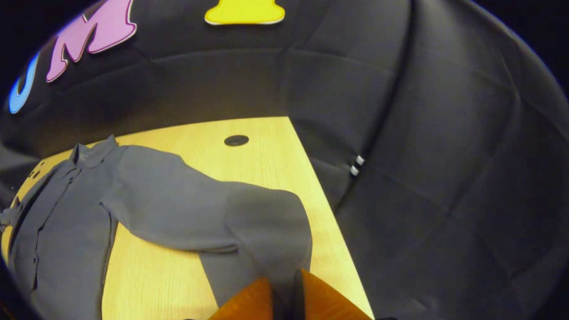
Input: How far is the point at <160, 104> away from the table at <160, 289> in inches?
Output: 19.1 inches
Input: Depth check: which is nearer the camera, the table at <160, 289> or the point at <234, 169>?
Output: the table at <160, 289>
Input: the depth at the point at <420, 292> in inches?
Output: 14.7 inches
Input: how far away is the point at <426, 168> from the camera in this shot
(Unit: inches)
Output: 15.3 inches
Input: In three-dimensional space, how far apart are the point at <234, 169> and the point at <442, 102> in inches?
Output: 18.3 inches
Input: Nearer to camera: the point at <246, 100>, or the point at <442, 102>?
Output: the point at <442, 102>
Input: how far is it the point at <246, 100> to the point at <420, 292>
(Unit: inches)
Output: 32.1 inches
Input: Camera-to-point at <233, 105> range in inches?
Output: 20.0 inches
